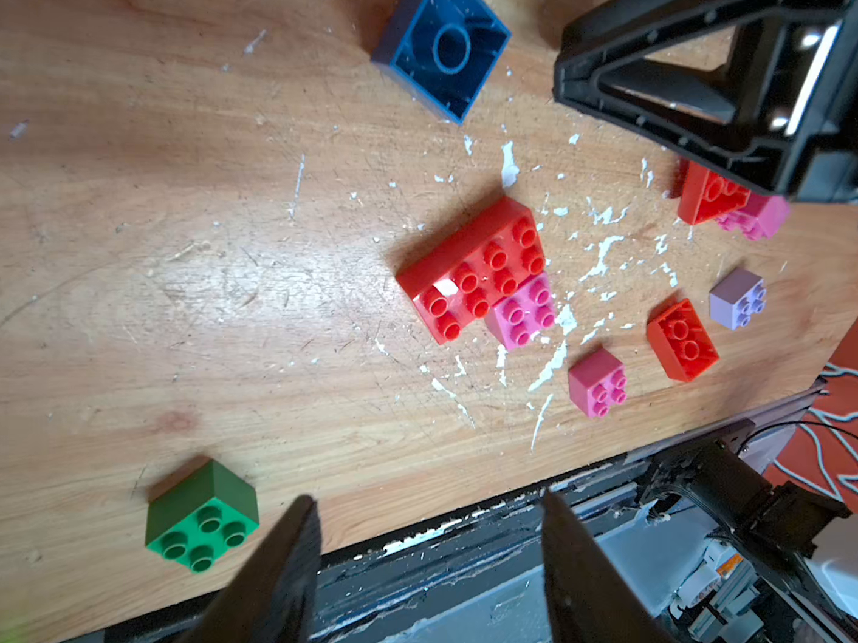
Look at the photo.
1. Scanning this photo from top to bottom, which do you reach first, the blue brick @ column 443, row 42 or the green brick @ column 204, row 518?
the blue brick
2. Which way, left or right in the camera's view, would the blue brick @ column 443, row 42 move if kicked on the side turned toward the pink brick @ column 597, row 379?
left
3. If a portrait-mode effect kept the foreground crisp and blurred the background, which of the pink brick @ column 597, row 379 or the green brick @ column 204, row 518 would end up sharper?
the green brick
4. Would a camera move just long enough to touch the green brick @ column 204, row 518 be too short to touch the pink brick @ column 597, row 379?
yes
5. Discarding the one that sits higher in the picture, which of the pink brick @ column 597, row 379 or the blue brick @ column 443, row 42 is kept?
the pink brick
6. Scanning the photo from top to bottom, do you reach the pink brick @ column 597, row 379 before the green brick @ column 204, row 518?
yes
